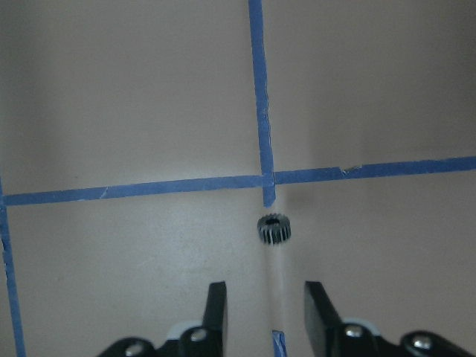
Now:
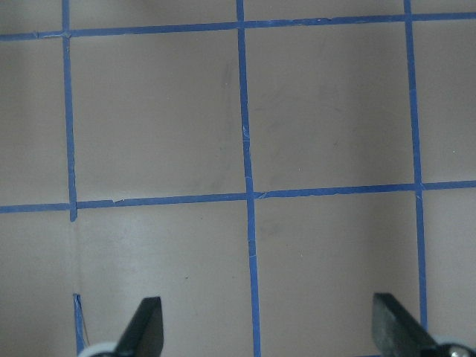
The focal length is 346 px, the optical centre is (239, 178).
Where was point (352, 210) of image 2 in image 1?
out of view
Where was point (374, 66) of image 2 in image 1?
out of view
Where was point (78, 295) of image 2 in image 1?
[281, 334]
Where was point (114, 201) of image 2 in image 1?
[342, 170]
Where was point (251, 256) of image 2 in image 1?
out of view
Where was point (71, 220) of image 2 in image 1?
[266, 204]
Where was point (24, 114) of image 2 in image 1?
[178, 24]
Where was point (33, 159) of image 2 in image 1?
[196, 101]
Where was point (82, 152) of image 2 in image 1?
[280, 84]
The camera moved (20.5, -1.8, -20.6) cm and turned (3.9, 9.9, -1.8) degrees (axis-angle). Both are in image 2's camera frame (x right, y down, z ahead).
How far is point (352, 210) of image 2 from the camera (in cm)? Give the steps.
In image 1: out of view, so can't triangulate
Depth by eye: about 48.7 cm
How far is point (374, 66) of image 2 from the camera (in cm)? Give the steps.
In image 1: out of view, so can't triangulate
Depth by eye: about 48.7 cm
